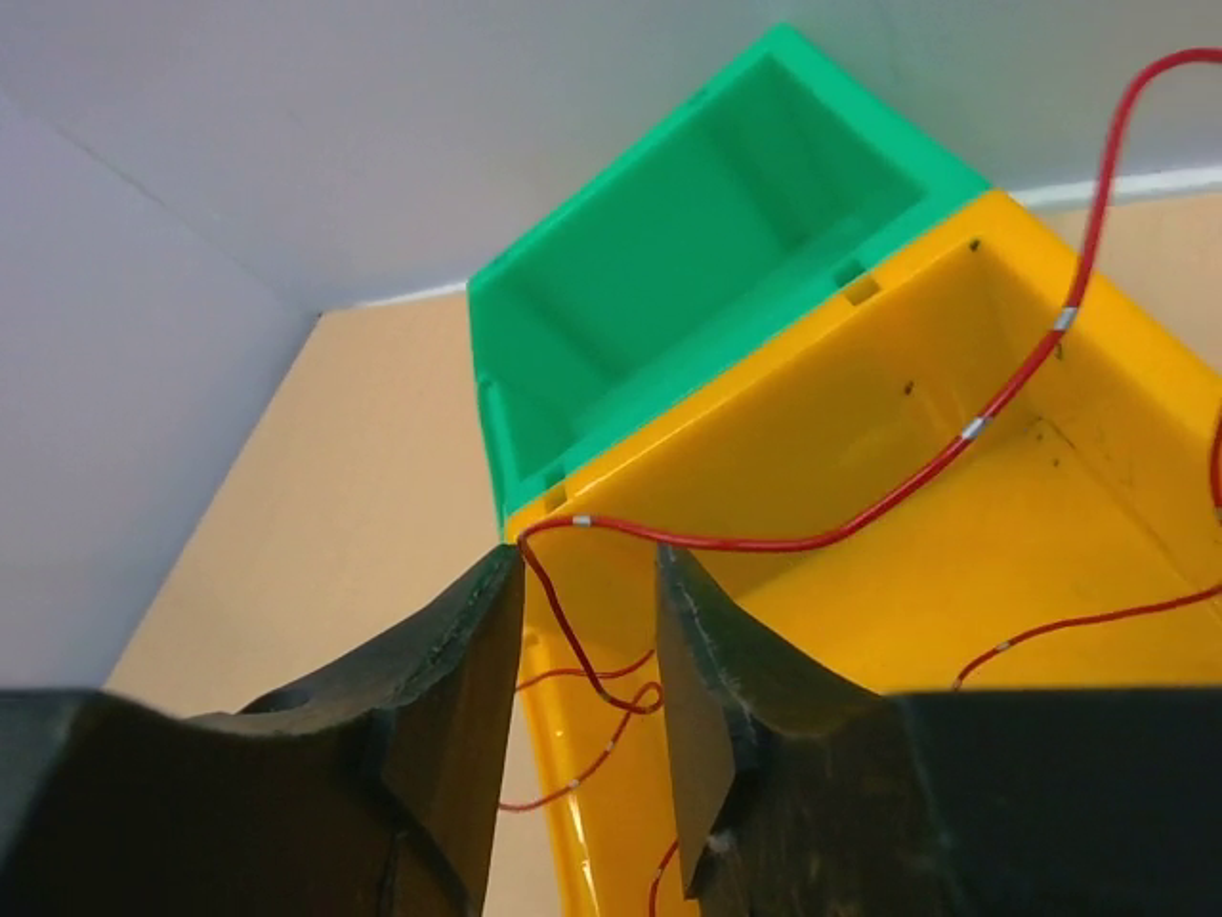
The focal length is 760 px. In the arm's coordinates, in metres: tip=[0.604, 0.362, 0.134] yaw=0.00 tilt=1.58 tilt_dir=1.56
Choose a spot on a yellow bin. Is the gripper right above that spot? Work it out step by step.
Yellow bin: at (1075, 511)
Spot straight below the gripper: (781, 712)
Offset right in the picture ≈ 0.087 m
Offset up in the picture ≈ 0.029 m
Picture right, in the arm's axes = (cos(yaw), sin(yaw)) = (cos(0.00), sin(0.00)) = (1.000, 0.000)
Picture up, in the arm's axes = (-sin(yaw), cos(yaw)) = (0.000, 1.000)
Move = offset right × picture right + offset up × picture up = 0.087 × (1.000, 0.000) + 0.029 × (0.000, 1.000) = (0.087, 0.029) m
New position = tip + move = (0.604, 0.362) + (0.087, 0.029) = (0.691, 0.391) m
Distance to move = √(0.087² + 0.029²) = 0.092 m
Lined up (within 0.02 m)? 0.092 ≥ 0.02, so no
